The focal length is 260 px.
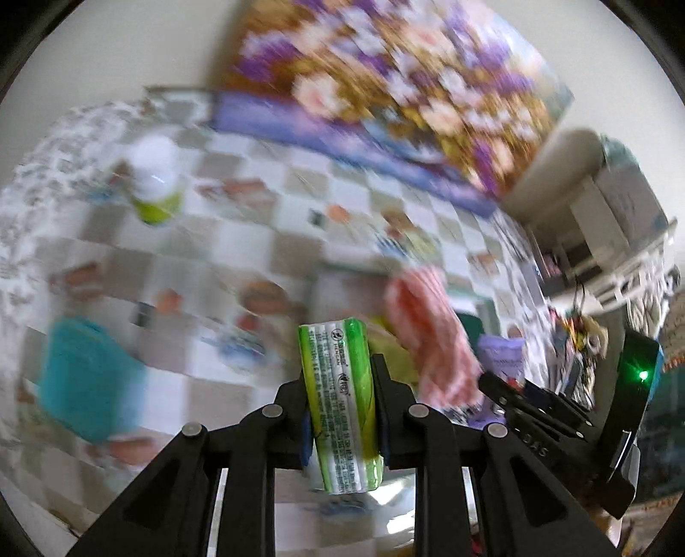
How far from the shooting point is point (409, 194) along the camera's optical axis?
0.440 m

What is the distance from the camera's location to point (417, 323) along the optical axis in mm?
278

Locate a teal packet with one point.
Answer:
(86,381)

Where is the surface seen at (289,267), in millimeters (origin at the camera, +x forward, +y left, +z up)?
(302, 60, 32)

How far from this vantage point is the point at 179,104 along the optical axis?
0.311 m

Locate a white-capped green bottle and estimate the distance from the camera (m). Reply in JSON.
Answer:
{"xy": [156, 184], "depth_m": 0.180}

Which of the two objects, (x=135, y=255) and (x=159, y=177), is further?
(x=135, y=255)

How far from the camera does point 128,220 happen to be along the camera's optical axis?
238 mm

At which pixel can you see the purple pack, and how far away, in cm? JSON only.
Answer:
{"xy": [501, 355], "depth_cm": 19.9}

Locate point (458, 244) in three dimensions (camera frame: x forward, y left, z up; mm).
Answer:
(441, -214, 91)

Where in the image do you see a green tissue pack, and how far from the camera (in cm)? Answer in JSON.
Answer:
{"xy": [342, 403], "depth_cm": 8.3}

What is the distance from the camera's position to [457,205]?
49.4 cm

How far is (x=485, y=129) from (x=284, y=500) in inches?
24.55

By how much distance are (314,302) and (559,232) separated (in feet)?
3.084

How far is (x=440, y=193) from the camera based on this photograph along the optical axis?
0.473 metres

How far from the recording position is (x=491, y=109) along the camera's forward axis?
32.5 cm

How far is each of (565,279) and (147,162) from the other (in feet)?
2.433

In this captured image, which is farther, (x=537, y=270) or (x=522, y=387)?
(x=537, y=270)

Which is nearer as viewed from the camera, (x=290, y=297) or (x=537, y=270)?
(x=290, y=297)

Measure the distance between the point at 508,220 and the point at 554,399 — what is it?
1.913 feet

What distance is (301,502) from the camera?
0.674 ft
